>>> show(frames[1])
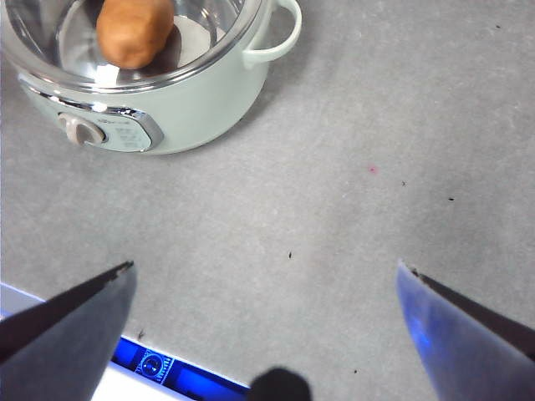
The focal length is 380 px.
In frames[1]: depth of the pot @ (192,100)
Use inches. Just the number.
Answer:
12.5
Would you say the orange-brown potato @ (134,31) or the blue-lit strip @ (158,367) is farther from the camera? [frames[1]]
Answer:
orange-brown potato
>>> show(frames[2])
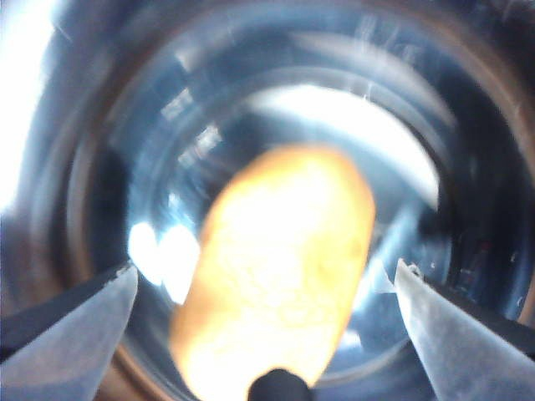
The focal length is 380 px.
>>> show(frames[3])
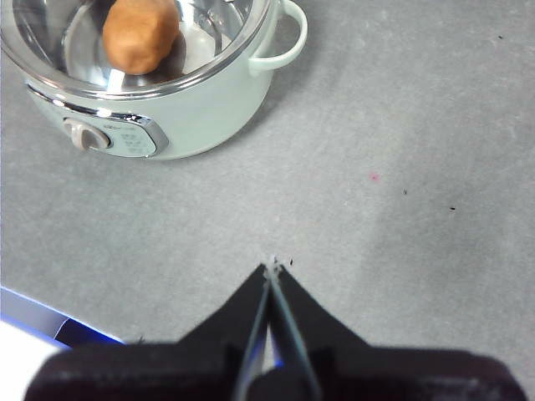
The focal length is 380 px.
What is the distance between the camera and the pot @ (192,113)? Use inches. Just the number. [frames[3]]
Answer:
12.7
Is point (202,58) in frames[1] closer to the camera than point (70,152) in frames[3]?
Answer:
Yes
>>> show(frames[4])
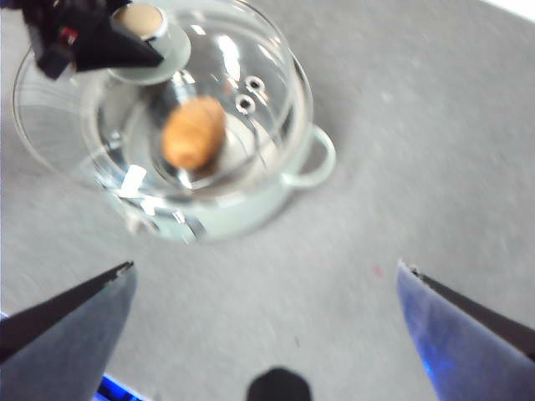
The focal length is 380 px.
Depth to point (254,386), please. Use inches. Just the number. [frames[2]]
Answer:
4.2
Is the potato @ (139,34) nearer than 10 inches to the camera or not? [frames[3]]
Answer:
No
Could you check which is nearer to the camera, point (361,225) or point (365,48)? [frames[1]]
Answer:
point (361,225)
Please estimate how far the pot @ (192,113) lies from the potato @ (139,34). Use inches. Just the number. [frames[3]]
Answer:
3.7
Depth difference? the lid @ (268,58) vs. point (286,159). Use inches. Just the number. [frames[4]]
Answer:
2.2
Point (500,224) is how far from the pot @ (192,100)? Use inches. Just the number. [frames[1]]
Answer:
13.6
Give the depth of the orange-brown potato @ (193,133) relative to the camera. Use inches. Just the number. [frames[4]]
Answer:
16.1
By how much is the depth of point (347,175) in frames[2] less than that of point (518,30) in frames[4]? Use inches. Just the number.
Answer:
20.7
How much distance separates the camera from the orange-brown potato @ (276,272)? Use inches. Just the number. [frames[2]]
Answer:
4.2
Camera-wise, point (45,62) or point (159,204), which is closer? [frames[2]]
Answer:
point (45,62)
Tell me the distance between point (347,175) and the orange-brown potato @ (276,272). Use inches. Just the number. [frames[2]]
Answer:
1.4
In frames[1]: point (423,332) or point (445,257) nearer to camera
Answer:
point (423,332)
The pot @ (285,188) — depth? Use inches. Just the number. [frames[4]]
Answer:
16.2
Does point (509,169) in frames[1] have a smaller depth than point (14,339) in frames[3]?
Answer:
No
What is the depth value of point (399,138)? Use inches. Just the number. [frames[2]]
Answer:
6.4
